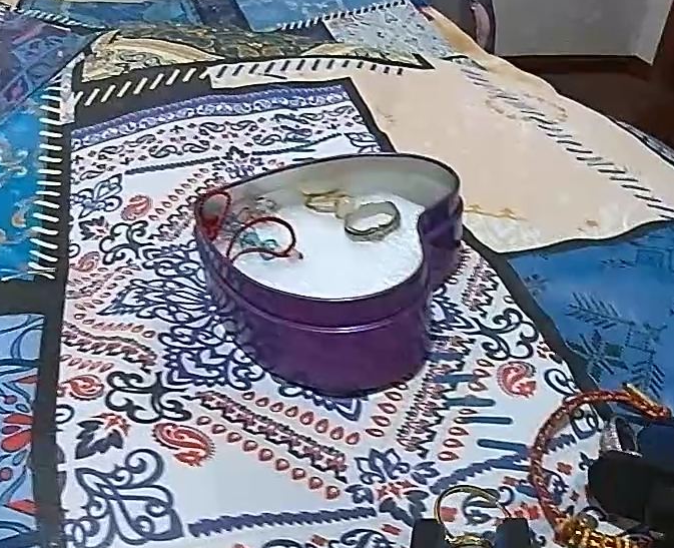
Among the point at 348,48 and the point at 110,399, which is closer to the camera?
the point at 110,399

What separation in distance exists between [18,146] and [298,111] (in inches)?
6.55

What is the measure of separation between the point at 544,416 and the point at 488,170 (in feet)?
0.533

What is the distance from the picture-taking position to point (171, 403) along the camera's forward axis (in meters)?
0.172

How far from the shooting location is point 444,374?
19.5cm

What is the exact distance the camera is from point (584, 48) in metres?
2.009

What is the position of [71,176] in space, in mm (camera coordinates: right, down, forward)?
(-144, -56, 308)

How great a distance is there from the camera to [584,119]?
36.9 cm

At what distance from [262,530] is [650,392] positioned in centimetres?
13.5

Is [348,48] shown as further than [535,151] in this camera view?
Yes

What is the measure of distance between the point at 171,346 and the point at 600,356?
147mm

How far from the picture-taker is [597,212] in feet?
0.891

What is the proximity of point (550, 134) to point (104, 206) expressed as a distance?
0.817 feet

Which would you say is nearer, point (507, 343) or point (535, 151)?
point (507, 343)

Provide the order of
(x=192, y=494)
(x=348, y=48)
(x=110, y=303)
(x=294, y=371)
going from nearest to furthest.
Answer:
(x=192, y=494), (x=294, y=371), (x=110, y=303), (x=348, y=48)

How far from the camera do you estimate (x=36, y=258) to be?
0.260 metres

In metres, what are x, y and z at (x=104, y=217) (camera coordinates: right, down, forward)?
(-0.112, -0.030, 0.281)

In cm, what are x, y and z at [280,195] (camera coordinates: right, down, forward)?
(-2.3, -3.1, 24.6)

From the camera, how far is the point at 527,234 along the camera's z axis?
25.6cm

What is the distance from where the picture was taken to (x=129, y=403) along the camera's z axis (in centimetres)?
16.5

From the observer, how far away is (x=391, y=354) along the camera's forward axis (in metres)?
0.185

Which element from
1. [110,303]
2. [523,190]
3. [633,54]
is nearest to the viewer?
[110,303]

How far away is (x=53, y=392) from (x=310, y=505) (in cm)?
8.4
